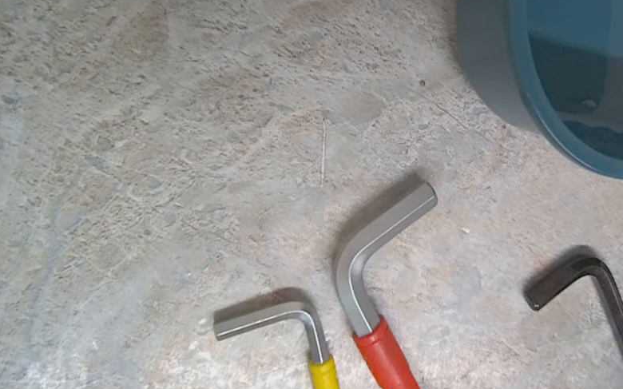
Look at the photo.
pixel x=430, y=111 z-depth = 20.0 centimeters
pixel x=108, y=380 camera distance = 20.0 centimeters
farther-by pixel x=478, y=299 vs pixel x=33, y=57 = 4.1 centimeters
